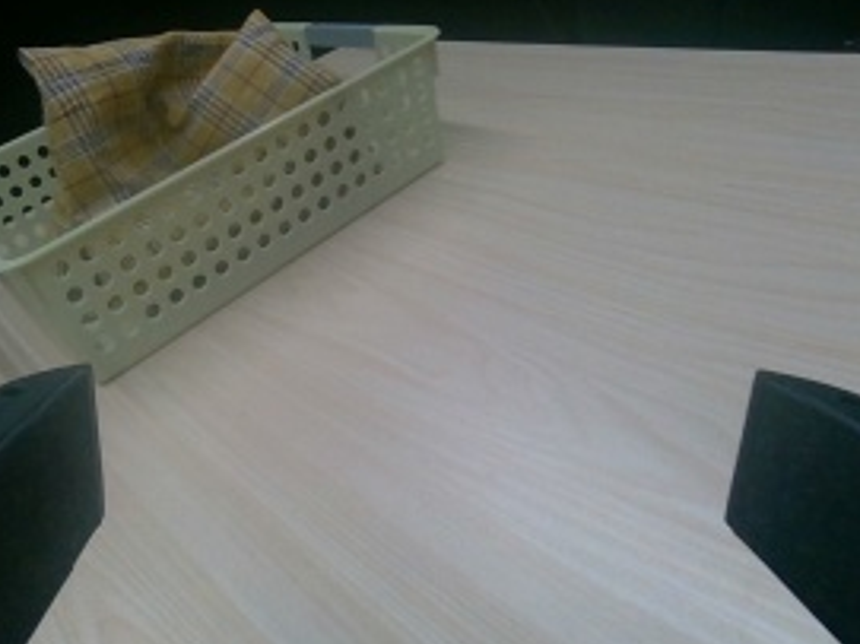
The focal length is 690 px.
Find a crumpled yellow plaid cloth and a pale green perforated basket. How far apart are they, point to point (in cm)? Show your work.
Crumpled yellow plaid cloth: at (153, 93), depth ≈ 38.9 cm
Pale green perforated basket: at (198, 261), depth ≈ 37.0 cm
Gap in the image plane ≈ 10.2 cm
Depth gap = 38.9 − 37.0 = 1.9 cm
Total distance = √(gap in the image plane² + depth gap²) = √(10.2² + 1.9²) = 10.4 cm
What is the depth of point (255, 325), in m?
0.37
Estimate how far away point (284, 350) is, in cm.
34.8
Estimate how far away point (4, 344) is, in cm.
43.0
